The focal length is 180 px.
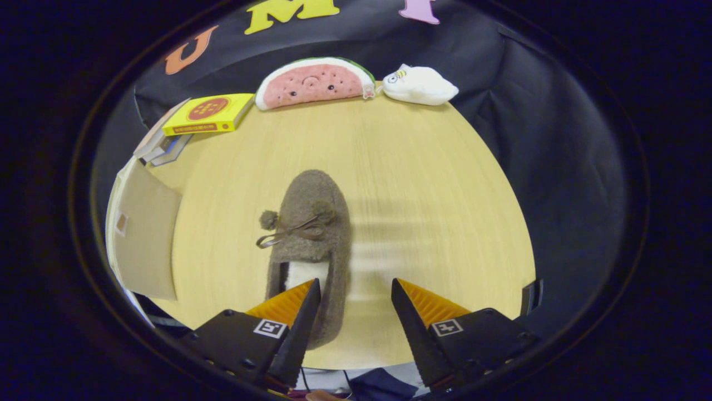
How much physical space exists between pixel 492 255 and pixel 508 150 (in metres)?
0.626

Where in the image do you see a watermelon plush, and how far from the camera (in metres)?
(314,82), 0.312 metres

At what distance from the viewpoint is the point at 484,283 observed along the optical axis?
19.3 centimetres

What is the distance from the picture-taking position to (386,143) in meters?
0.324

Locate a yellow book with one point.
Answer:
(210, 113)

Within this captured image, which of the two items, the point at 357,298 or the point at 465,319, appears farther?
the point at 357,298

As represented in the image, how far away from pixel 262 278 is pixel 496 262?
34.5cm

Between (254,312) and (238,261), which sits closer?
(254,312)

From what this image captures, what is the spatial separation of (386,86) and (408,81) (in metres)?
0.067

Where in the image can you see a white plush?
(419, 85)

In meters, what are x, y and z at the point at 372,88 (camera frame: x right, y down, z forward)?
(0.029, -0.338, 0.366)

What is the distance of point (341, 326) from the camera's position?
157 millimetres

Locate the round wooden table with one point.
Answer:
(423, 166)

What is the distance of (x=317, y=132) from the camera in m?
0.333

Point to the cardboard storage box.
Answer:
(144, 234)

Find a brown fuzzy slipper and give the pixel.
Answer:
[312,234]

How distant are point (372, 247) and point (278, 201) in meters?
0.153

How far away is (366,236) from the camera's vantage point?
227mm

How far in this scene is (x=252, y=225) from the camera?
220mm

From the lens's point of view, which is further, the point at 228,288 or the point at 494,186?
the point at 494,186

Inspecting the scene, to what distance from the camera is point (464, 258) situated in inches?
8.52

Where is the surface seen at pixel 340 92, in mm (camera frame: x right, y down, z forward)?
(-50, -314, 357)

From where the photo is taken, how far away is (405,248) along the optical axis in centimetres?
22.1
